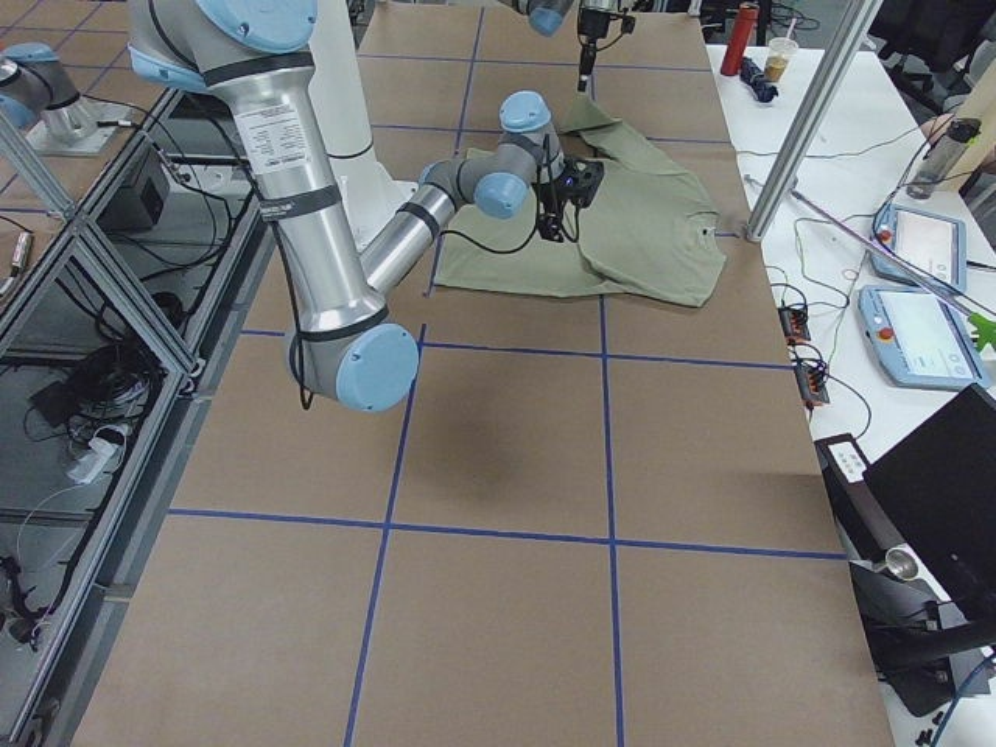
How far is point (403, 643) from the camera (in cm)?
91.2
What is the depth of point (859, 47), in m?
1.025
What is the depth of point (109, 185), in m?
1.658
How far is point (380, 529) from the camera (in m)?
1.018
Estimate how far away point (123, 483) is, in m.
1.835
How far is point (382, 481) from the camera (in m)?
1.069
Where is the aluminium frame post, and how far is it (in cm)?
(855, 28), 101.8 cm
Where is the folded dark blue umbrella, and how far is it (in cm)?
(750, 73), 203.4 cm
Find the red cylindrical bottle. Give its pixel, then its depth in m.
(741, 36), 1.969 m
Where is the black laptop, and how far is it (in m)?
(925, 509), 0.901 m
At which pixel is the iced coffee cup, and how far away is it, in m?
(780, 52), 2.018 m
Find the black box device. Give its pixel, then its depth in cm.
(153, 199), 250.4 cm
